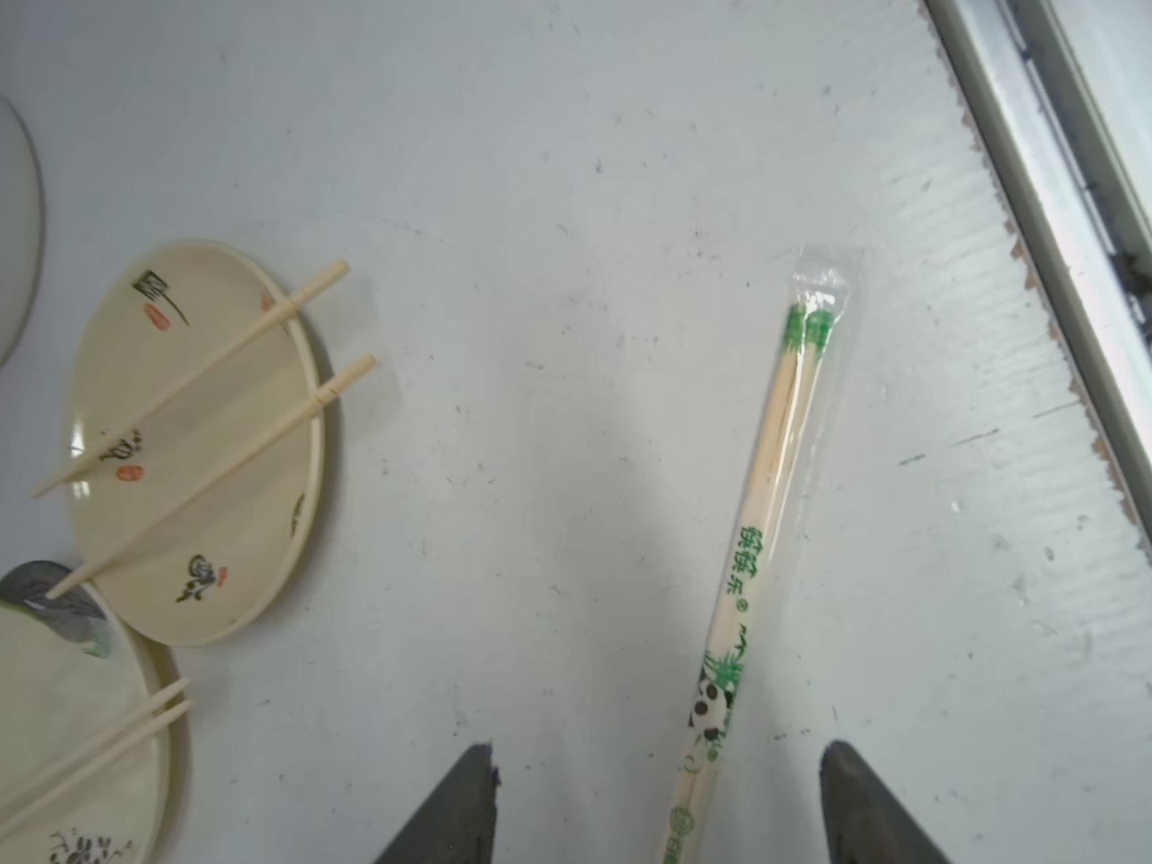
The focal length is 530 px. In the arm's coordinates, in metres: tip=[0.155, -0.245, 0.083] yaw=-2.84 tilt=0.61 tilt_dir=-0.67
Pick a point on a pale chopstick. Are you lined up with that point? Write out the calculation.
Pale chopstick: at (77, 465)
Spot straight below the gripper: (722, 640)
Error right in the image ≈ -0.283 m
Error up in the image ≈ 0.051 m
Image right, in the arm's axes = (cos(yaw), sin(yaw)) = (cos(-2.84), sin(-2.84)) = (-0.955, -0.297)
Image up, in the arm's axes = (-sin(yaw), cos(yaw)) = (0.297, -0.955)
Move = error right × image right + error up × image up = -0.283 × (-0.955, -0.297) + 0.051 × (0.297, -0.955) = (0.285, 0.035) m
Target = tip + move = (0.155, -0.245) + (0.285, 0.035) = (0.440, -0.210) m
Length of the move = √(0.285² + 0.035²) = 0.287 m
Lined up (within 0.02 m)? 0.287 ≥ 0.02, so no
